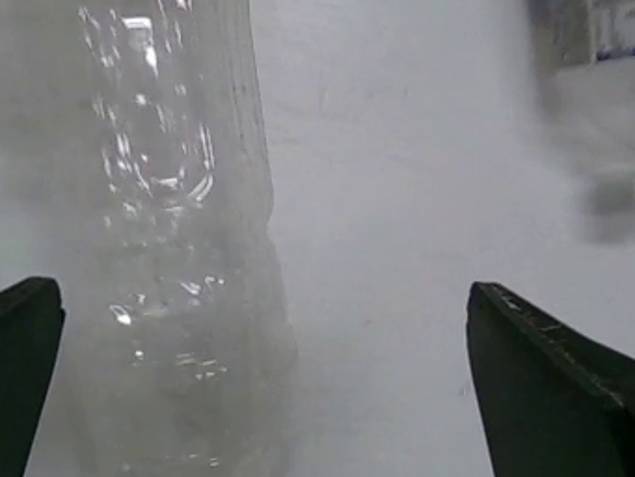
Given the spot at pixel column 354, row 77 and the spot at pixel column 513, row 308, return the one closer to the camera.
the spot at pixel column 513, row 308

Between the spot at pixel column 73, row 66 and the spot at pixel column 483, row 25, which is at greater depth?
the spot at pixel column 483, row 25

How far away does the spot at pixel column 207, row 112 sit from the point where this was shot?
24.1 centimetres

Find the distance between the spot at pixel column 429, row 53 and the camera.
26.3 centimetres

Give me the range from the camera to the spot at pixel column 306, row 384.
26.3 centimetres

How far is it from the spot at pixel column 354, row 77 over to the spot at pixel column 483, row 25?
5.4 centimetres

What's the straight distance from the spot at pixel column 73, row 66 over to the spot at pixel column 429, row 53?
12.3 centimetres

